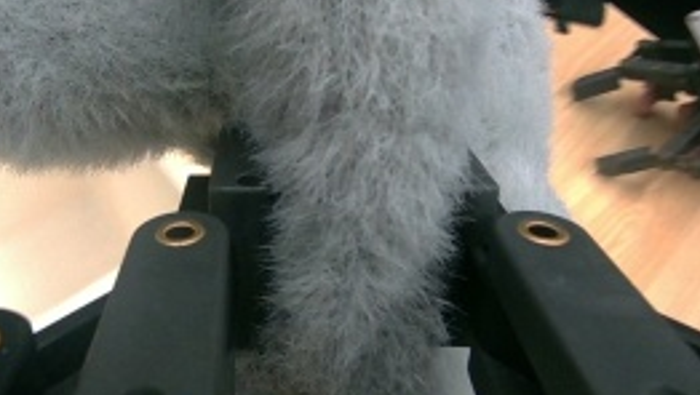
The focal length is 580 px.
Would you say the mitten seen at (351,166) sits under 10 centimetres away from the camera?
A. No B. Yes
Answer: B. Yes
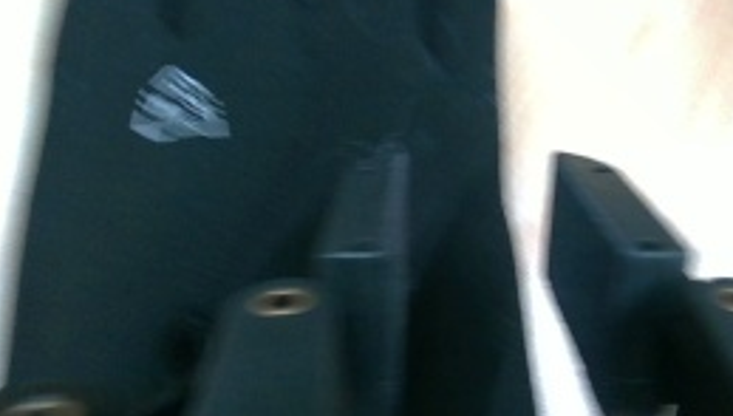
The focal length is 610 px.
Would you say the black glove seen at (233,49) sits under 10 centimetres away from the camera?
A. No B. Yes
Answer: A. No
